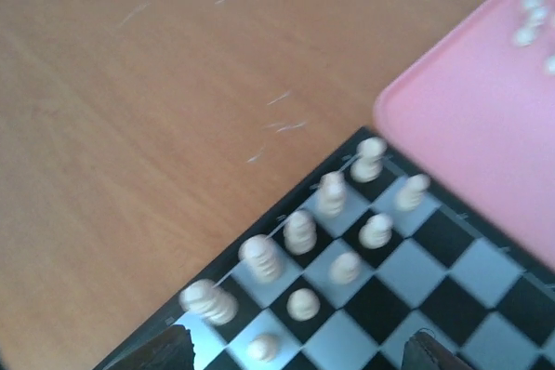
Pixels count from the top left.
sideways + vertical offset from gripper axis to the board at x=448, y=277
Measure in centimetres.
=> In gripper coordinates, pointing the fingers straight at the board at x=448, y=277 calls for a shift of 8.9 cm right and 5.5 cm down.
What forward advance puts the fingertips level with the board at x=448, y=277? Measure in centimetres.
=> It's 11.5 cm.
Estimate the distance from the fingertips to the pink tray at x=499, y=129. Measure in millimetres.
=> The fingertips are 254 mm from the pink tray at x=499, y=129.
